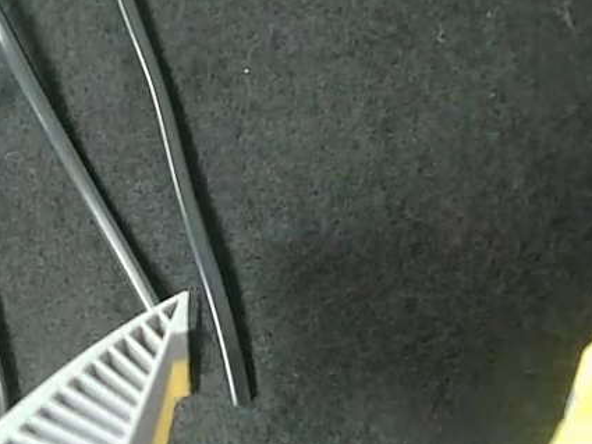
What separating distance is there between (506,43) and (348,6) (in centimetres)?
3.4

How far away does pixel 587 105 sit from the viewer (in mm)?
135

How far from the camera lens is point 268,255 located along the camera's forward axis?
0.144 meters

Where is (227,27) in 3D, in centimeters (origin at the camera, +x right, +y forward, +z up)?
(-1.6, 14.6, 4.5)

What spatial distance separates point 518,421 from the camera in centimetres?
13.6

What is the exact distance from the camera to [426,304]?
0.139m

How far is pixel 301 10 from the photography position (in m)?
0.143

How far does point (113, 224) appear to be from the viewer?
148mm

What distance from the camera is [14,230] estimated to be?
0.155 meters

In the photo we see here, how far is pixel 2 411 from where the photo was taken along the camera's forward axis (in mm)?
154

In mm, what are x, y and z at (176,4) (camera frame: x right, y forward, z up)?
(-28, 148, 52)

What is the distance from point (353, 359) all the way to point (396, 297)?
0.055 ft

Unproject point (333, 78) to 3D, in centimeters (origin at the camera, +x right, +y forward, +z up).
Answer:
(0.8, 14.2, 3.2)

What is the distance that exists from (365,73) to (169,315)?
2.66 inches

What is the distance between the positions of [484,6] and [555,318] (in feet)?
0.215

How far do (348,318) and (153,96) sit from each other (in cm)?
6.8

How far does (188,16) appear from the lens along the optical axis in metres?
0.147

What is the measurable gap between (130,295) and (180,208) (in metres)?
0.025
